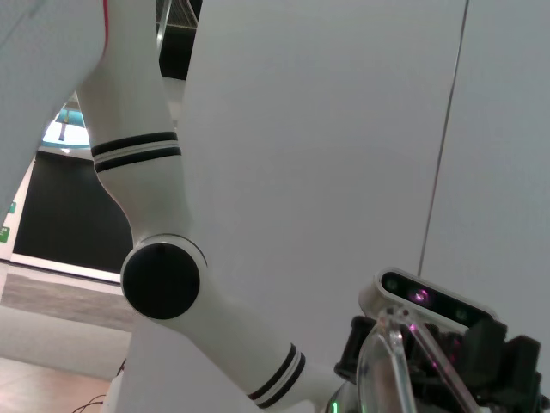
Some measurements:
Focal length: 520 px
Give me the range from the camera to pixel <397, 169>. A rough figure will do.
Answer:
around 650 millimeters
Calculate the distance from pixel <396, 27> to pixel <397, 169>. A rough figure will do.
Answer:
around 187 millimeters
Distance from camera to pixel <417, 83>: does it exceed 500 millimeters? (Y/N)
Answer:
Y
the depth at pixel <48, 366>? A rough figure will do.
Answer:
around 3251 millimeters
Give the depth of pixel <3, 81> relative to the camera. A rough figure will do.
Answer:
around 234 millimeters
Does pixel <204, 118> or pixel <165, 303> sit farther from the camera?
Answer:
pixel <204, 118>
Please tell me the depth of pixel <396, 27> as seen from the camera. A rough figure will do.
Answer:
around 675 millimeters
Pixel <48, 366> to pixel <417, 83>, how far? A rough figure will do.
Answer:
around 3252 millimeters
